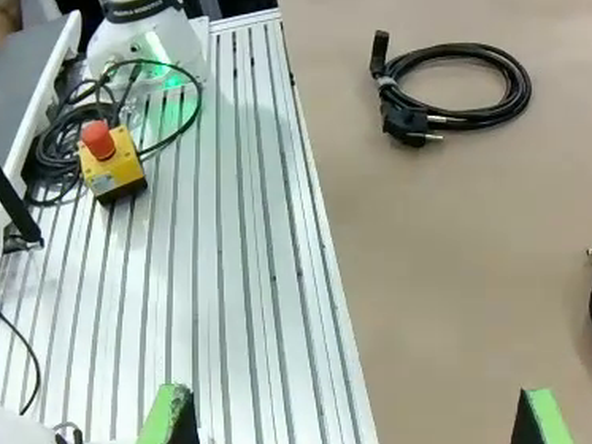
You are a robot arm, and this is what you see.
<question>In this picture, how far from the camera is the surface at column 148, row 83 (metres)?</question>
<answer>About 0.917 metres from the camera.</answer>
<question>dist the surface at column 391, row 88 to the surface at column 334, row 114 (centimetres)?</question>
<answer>Straight line: 6.4 centimetres.</answer>
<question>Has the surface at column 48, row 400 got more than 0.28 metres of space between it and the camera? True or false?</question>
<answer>True.</answer>
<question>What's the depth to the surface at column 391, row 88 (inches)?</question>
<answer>The camera is 21.3 inches from the surface at column 391, row 88.</answer>
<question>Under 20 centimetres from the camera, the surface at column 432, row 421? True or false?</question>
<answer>False.</answer>
